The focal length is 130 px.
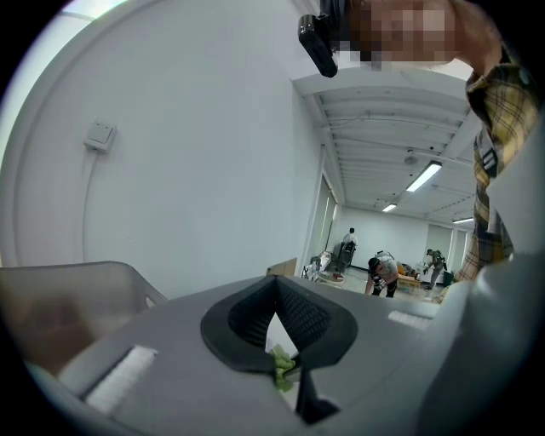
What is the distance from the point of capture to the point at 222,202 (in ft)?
1.978

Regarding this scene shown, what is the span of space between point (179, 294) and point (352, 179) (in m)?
4.032

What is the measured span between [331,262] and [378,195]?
9.592 feet

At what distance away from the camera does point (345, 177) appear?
326.5 centimetres

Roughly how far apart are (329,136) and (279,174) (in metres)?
1.408

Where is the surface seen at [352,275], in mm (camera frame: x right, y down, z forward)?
(3063, 2371, 4337)

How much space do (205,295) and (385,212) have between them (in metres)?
6.336

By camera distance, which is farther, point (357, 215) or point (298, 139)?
point (357, 215)

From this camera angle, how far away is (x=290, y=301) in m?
0.085

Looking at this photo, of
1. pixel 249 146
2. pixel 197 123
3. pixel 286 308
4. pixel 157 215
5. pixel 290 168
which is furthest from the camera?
pixel 290 168

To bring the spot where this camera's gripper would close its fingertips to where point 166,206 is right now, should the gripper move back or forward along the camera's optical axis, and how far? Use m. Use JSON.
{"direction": "forward", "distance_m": 0.281}

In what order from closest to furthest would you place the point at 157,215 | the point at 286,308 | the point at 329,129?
the point at 286,308 < the point at 157,215 < the point at 329,129

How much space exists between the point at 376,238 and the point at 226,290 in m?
6.028

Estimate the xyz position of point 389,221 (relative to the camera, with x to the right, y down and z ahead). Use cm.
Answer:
(468.3, 27.0, 423.7)

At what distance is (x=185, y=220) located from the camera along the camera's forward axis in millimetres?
460

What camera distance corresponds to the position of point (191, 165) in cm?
44.3

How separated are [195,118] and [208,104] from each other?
0.334 feet

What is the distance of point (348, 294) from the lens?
6.8 centimetres

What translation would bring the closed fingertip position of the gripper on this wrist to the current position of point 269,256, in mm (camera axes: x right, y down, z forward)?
(-53, 296, 941)

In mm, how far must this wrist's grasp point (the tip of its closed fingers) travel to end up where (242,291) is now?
43

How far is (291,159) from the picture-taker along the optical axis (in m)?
1.113

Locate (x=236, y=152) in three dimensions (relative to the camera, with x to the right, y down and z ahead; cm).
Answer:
(-20.0, -32.9, 61.4)

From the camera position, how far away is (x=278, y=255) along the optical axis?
1191mm

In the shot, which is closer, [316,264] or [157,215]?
[157,215]

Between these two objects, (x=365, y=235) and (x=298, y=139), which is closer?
(x=298, y=139)

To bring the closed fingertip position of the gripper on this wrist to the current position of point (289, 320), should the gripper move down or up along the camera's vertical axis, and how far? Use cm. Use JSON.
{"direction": "down", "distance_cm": 2.8}

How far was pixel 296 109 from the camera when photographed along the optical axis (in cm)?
105.2
